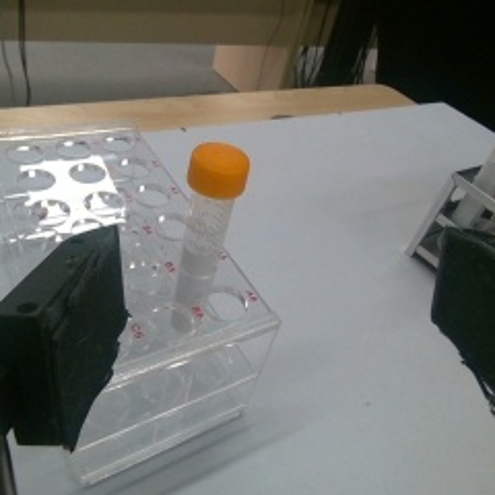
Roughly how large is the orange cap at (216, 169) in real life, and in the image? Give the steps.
Physical span ≈ 2.0 cm
Opposite edges: (189, 163), (245, 177)
Span in the image = sqrt((245 - 189)^2 + (177 - 163)^2) = 58 px
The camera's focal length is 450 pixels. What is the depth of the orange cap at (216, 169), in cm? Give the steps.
Distance from the camera = focal length * physical span / span in the image = 450 * 2.0 / 58 = 15.5 cm
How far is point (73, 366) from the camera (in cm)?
7.3
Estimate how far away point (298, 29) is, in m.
1.714
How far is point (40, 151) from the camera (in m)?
0.226
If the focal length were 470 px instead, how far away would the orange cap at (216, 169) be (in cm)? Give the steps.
Distance from the camera = focal length * physical span / span in the image = 470 * 2.0 / 58 = 16.2 cm
